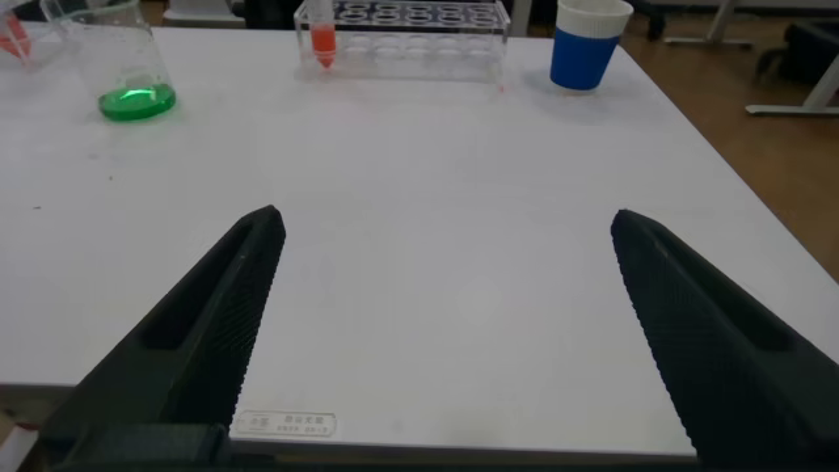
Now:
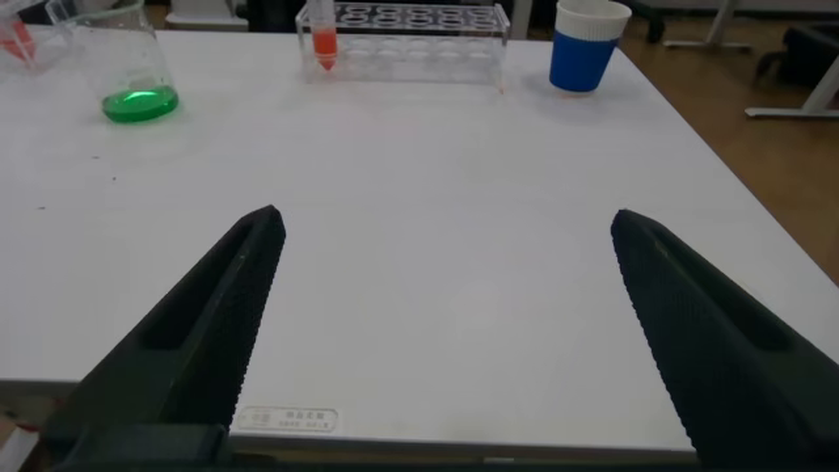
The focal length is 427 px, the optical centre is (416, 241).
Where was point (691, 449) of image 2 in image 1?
[692, 451]
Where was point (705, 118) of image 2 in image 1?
[706, 115]
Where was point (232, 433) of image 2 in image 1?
[232, 435]
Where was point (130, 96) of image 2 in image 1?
[126, 94]
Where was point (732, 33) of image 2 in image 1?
[733, 30]
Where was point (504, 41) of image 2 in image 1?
[504, 38]
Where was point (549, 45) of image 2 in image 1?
[550, 42]
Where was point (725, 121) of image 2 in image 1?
[725, 118]
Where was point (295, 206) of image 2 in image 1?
[293, 204]
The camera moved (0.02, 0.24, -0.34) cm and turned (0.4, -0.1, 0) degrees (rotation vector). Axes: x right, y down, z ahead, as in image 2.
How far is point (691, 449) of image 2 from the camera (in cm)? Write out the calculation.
Match in image 1: (692, 451)
Lens distortion: small
Without the rotation = (692, 451) rotated by (-0.4, 0.1, 0) degrees = (694, 455)
Disparity in y = 455 - 449 = 6 px, too small to triangulate
Depth ~ 21.6 cm
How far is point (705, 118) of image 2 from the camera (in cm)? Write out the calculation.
Match in image 1: (706, 115)
Lens distortion: small
Without the rotation = (706, 115) rotated by (-0.4, 0.1, 0) degrees = (706, 118)
Disparity in x = 706 - 705 = 1 px, too small to triangulate
Depth ~ 198.2 cm
